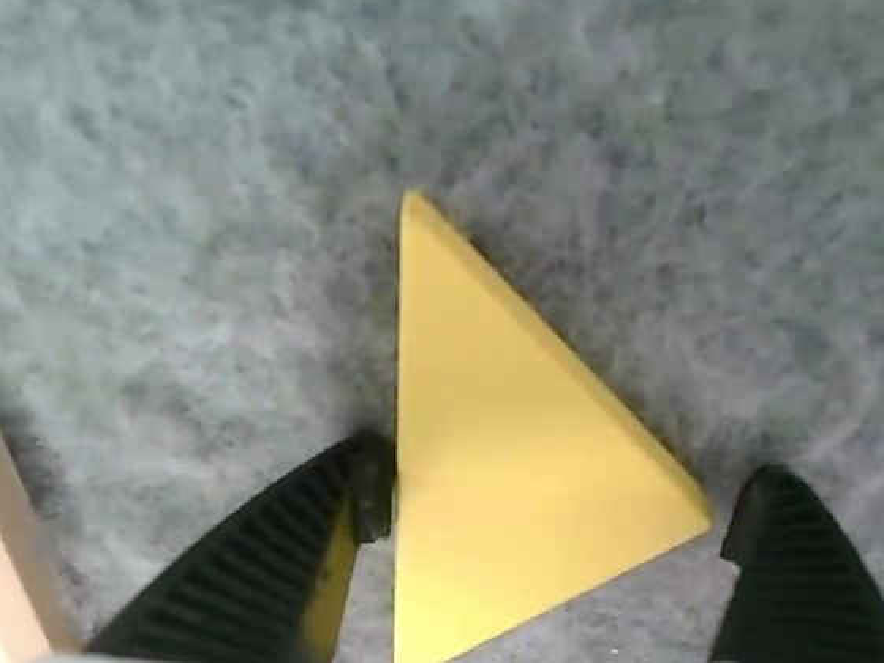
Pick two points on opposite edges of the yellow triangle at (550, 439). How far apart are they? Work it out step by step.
Actual span ≈ 4.0 cm
Endpoints: (397, 438), (656, 441)
Span in the image = √((656 − 397)² + (441 − 438)²) = 259 px
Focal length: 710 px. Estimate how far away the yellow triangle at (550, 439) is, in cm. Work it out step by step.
Depth = focal length × actual span / span in the image = 710 × 4.0 / 259 = 11.0 cm
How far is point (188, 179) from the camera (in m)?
0.09
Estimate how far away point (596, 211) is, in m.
0.09
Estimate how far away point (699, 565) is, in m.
0.13
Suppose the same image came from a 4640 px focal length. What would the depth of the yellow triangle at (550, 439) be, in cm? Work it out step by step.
Depth = focal length × actual span / span in the image = 4640 × 4.0 / 259 = 71.7 cm
